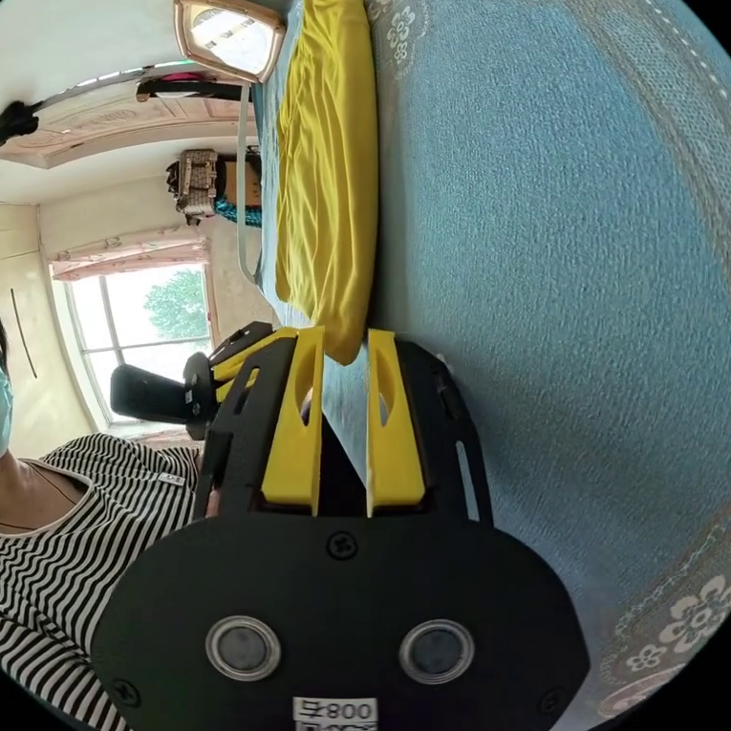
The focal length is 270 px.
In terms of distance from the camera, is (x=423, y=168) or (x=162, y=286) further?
(x=162, y=286)

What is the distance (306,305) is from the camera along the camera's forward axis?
316 mm

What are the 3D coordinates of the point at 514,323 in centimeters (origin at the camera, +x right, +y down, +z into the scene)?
(5.9, -1.5, 9.6)

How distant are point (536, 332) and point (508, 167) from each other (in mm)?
65

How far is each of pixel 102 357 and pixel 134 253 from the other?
1749 millimetres

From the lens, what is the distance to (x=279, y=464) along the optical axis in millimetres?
67

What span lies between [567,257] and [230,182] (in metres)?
2.66

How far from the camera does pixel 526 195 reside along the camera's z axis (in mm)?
78

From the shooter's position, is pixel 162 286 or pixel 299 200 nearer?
pixel 299 200

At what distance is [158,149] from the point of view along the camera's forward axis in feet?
4.25

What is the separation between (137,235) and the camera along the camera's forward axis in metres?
2.09

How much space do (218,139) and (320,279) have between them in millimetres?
2297

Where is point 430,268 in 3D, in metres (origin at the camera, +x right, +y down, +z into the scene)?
(0.036, -0.053, 0.138)

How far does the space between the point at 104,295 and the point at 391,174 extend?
13.583ft

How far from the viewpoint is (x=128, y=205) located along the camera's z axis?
190.2cm

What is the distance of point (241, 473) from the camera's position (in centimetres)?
6.3

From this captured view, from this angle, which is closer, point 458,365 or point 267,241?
point 458,365

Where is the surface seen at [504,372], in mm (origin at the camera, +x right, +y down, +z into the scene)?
(56, 3, 101)

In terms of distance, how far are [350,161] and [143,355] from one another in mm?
4231

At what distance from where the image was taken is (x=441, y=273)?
131mm

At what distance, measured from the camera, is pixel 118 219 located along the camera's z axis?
191.7 cm

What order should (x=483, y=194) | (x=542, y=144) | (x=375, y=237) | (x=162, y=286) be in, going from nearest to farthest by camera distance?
(x=542, y=144), (x=483, y=194), (x=375, y=237), (x=162, y=286)

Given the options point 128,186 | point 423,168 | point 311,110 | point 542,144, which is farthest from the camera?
point 128,186
